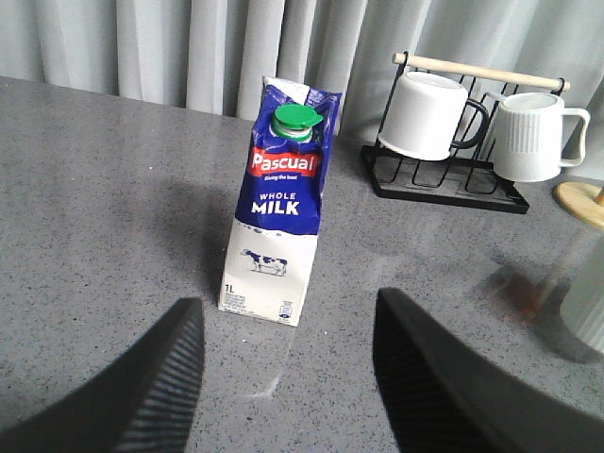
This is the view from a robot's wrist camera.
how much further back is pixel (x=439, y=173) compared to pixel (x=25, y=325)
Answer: approximately 14.1 inches
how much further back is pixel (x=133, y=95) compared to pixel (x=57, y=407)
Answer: approximately 27.0 inches
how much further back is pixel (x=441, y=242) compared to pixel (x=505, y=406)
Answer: approximately 20.4 inches
